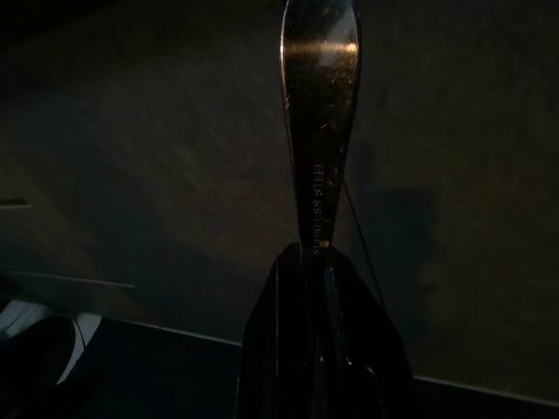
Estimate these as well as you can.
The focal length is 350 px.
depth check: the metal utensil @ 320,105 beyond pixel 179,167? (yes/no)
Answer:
No
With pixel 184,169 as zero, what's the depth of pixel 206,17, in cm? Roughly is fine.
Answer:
About -12 centimeters
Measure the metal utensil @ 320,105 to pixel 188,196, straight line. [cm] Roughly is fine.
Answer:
About 31 centimeters
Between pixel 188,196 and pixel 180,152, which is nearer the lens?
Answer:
Pixel 180,152
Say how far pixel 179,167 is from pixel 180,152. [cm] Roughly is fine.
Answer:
About 2 centimeters
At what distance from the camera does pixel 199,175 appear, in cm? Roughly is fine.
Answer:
About 33 centimeters
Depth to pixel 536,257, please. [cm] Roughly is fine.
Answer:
About 28 centimeters
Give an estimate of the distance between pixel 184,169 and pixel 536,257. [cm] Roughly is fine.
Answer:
About 31 centimeters
